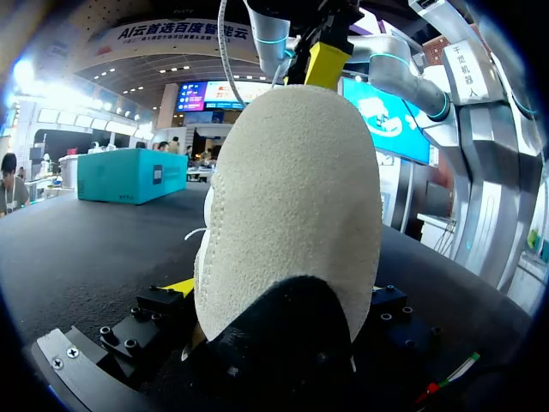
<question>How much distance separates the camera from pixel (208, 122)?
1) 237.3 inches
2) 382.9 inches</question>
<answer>1) 237.3 inches</answer>
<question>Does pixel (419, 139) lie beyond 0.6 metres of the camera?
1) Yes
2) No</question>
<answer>1) Yes</answer>
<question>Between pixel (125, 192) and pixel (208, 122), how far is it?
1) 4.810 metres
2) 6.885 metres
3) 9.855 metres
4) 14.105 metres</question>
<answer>2) 6.885 metres</answer>
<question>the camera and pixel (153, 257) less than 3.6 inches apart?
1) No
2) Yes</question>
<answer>1) No</answer>
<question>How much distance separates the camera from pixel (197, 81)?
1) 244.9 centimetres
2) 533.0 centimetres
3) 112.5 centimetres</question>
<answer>2) 533.0 centimetres</answer>
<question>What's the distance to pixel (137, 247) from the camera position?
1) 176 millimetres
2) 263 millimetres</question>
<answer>1) 176 millimetres</answer>
